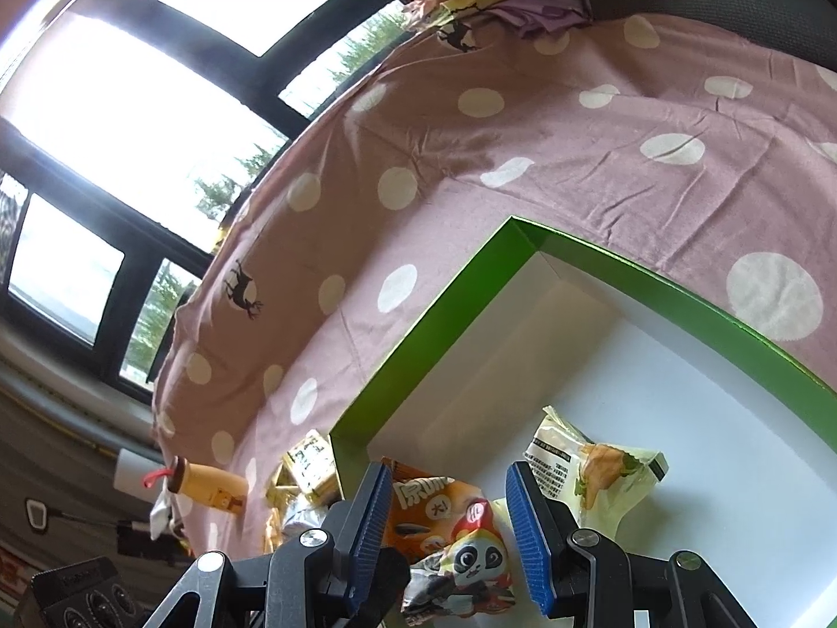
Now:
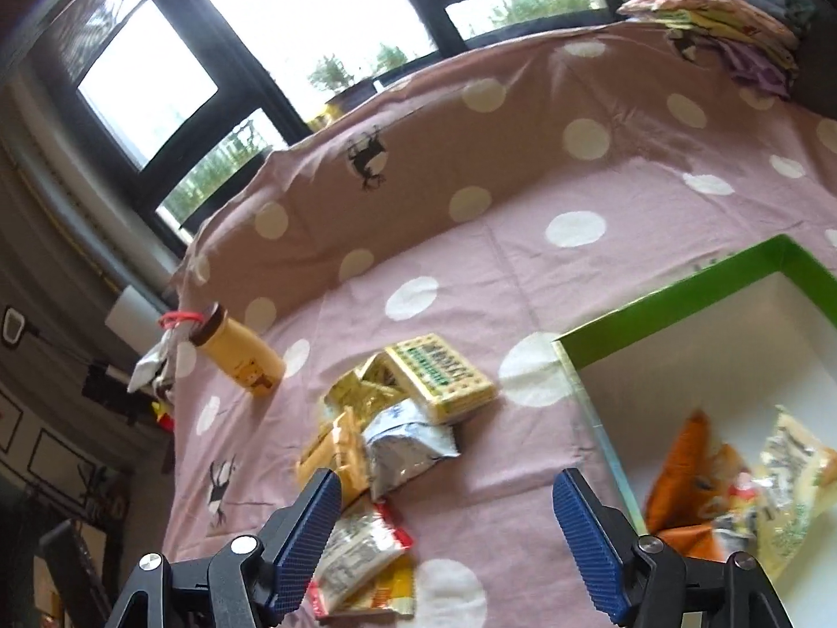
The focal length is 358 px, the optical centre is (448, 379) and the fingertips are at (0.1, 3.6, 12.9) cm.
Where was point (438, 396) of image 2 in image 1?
[309, 486]
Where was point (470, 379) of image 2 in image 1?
[329, 465]
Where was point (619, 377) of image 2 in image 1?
[424, 424]
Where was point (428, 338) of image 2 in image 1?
[310, 436]
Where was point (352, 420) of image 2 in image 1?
[278, 518]
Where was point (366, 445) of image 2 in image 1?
[280, 535]
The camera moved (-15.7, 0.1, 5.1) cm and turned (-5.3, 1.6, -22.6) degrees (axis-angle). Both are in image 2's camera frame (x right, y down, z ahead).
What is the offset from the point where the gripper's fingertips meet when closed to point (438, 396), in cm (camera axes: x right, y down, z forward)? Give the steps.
Same point in image 1: (309, 486)
Lens distortion: too large to triangulate
Estimated depth ≈ 26.2 cm
Right of the camera = (x − centre x) × depth ÷ focal length = (438 − 448) × 26.2 ÷ 358 = -0.7 cm
Down from the camera = (y − centre y) × depth ÷ focal length = (396 − 379) × 26.2 ÷ 358 = 1.2 cm
From the fingertips = (right, down, depth) − fingertips = (-0.7, 1.2, 26.2) − (0.1, 3.6, 12.9) = (-0.8, -2.4, 13.3) cm
Between the fingers? no
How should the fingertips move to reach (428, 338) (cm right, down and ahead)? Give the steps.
Same point in image 1: (310, 436)
Lens distortion: too large to triangulate
Estimated depth ≈ 33.4 cm
Right of the camera = (x − centre x) × depth ÷ focal length = (428 − 448) × 33.4 ÷ 358 = -1.9 cm
Down from the camera = (y − centre y) × depth ÷ focal length = (338 − 379) × 33.4 ÷ 358 = -3.8 cm
From the fingertips = (right, down, depth) − fingertips = (-1.9, -3.8, 33.4) − (0.1, 3.6, 12.9) = (-2.0, -7.4, 20.5) cm
Between the fingers? no
